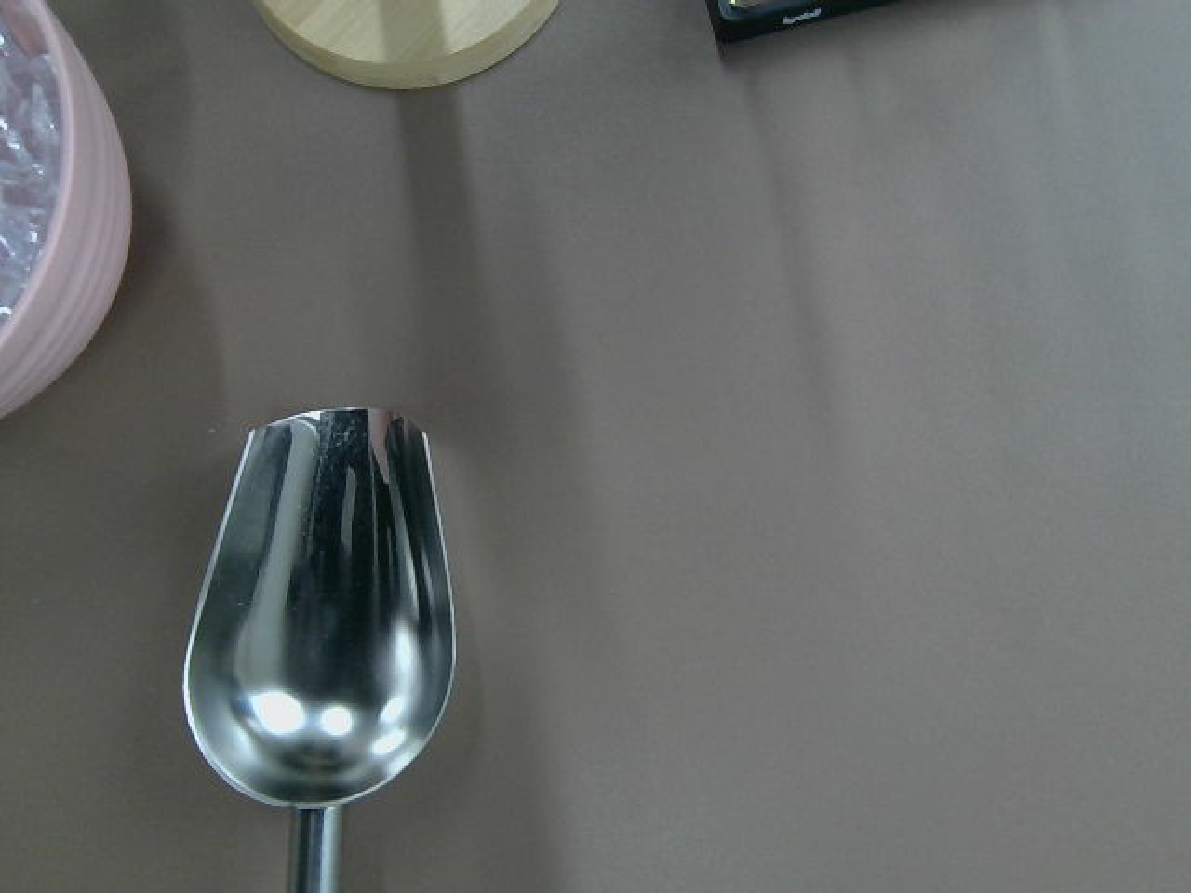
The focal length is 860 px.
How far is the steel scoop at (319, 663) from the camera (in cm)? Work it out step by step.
Physical span: about 14.5 cm
Edge pixels: (284, 805), (382, 412)
Span in the image = sqrt((382 - 284)^2 + (805 - 412)^2) = 405 px
Depth = focal length * physical span / span in the image = 860 * 14.5 / 405 = 30.8 cm
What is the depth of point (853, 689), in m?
0.332
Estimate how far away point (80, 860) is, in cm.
34.0
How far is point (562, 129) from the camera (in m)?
0.354
